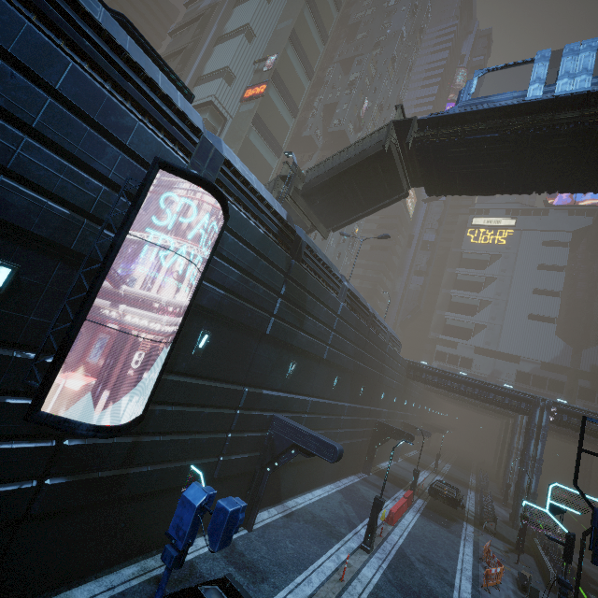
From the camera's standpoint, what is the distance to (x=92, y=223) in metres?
7.01

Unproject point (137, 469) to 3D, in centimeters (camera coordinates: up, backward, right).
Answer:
(-516, -904, -487)

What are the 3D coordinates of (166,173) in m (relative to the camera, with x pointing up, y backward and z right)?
(3.43, -8.17, -3.61)

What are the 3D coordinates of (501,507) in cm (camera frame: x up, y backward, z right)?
(-2318, -3319, 2245)

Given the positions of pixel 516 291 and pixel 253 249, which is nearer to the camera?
pixel 253 249

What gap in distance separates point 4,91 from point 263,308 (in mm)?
9078

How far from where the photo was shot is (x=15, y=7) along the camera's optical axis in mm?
5758

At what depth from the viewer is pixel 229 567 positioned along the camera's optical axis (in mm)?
10766

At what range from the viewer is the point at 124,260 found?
7672 millimetres

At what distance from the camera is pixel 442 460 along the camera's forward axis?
5197 centimetres

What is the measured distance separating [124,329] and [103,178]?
12.6ft

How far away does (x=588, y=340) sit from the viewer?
249ft

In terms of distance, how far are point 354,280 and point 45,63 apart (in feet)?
219

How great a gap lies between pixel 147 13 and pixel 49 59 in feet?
329

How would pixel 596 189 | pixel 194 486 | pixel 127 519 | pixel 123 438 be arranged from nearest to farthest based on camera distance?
pixel 194 486
pixel 123 438
pixel 127 519
pixel 596 189

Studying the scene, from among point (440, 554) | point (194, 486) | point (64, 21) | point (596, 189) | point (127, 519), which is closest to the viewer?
point (194, 486)

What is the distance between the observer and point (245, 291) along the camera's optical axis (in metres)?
11.4

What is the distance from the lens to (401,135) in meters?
16.6

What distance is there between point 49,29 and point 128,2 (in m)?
98.6

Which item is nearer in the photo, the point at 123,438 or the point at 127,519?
the point at 123,438

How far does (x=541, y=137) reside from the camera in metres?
13.1

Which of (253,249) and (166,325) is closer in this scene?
(166,325)

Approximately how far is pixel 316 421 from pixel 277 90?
35.2 meters
